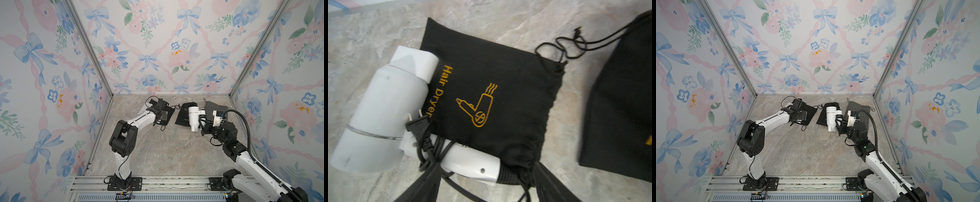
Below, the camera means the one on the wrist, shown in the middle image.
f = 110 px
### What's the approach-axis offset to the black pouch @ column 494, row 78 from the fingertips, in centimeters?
The black pouch @ column 494, row 78: 12.4 cm.

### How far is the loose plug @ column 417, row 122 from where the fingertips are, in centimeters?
The loose plug @ column 417, row 122 is 10.4 cm away.

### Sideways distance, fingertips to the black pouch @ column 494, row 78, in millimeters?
Approximately 11 mm right.

